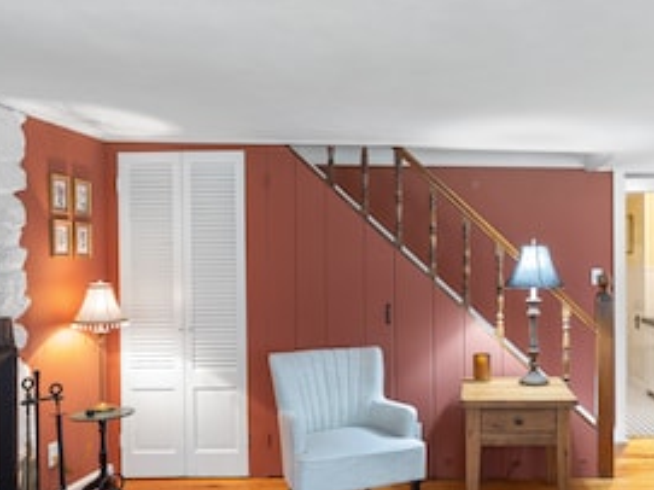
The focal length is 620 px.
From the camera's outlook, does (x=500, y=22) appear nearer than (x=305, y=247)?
Yes

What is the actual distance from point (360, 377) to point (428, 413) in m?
0.66

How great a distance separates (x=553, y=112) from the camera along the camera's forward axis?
117 inches

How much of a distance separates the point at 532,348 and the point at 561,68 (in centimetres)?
194

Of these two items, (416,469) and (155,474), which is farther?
(155,474)

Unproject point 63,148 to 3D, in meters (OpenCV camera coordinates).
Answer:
(-1.43, -0.54, 4.06)

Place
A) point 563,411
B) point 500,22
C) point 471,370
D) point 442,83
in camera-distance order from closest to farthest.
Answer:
point 500,22 < point 442,83 < point 563,411 < point 471,370

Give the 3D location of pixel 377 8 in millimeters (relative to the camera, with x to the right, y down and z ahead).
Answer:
(180, -721, 1940)

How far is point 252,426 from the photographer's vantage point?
418cm

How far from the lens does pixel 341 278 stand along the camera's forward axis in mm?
4123

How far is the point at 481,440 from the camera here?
3236 millimetres

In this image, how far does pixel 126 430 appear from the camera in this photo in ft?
14.1

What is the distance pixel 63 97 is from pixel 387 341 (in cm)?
221

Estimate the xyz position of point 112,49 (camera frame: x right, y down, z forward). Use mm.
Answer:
(-728, -702, 2527)

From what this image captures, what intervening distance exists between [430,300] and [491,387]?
28.8 inches

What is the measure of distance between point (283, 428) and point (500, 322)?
1498 millimetres

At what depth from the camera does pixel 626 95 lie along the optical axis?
8.52 feet

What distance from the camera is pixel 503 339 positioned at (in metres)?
3.86

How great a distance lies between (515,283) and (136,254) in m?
2.44

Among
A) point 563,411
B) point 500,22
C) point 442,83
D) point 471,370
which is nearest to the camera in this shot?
point 500,22

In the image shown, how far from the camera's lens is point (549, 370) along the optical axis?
4221mm

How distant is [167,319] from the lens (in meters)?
4.31
